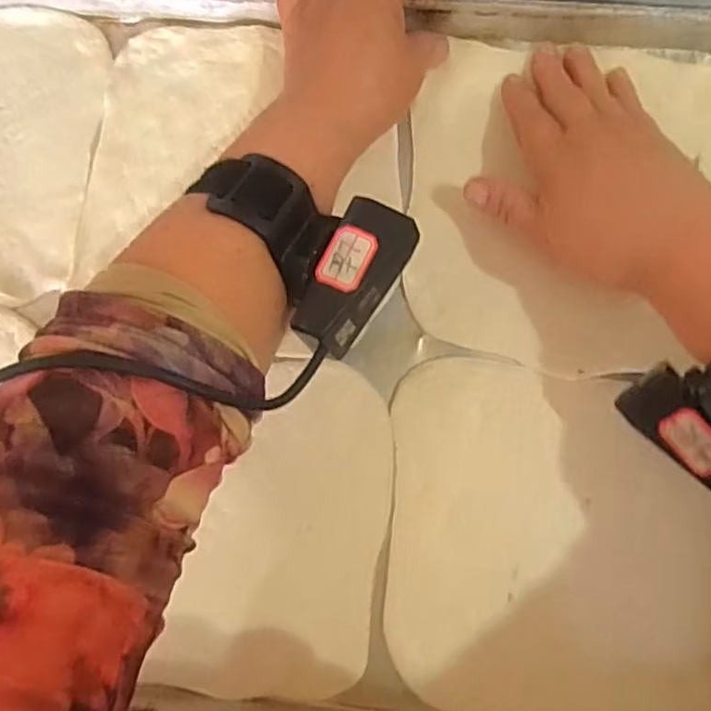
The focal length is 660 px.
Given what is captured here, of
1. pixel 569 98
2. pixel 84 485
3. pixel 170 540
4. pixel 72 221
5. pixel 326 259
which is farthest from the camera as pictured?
pixel 72 221

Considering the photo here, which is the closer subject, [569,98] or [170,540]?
[170,540]

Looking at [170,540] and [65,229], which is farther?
[65,229]

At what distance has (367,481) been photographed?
37.1 cm

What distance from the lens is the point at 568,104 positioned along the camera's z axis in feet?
1.13

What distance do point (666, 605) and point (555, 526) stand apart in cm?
6.6

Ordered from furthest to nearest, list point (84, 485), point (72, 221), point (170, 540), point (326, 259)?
point (72, 221) → point (326, 259) → point (170, 540) → point (84, 485)

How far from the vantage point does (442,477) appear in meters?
0.37

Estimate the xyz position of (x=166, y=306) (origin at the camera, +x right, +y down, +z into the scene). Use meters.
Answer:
(-0.072, -0.020, 0.247)

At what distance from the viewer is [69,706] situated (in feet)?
0.65

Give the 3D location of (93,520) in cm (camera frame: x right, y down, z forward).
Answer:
(-9.0, 5.5, 22.8)

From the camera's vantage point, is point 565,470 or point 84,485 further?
point 565,470

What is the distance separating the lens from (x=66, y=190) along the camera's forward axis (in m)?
0.39

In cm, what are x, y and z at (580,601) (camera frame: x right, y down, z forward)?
(11.7, 12.7, 36.3)

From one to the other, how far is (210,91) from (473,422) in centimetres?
24.7

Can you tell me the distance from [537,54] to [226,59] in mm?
183

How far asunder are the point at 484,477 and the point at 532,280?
11.1 cm

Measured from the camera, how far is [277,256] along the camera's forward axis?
0.28 m

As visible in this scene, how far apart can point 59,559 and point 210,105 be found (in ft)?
0.90

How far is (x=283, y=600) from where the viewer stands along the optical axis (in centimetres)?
37.0

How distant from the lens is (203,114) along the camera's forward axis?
1.257 feet

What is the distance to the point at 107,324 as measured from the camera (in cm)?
24.4

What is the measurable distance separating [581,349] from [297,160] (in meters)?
0.18
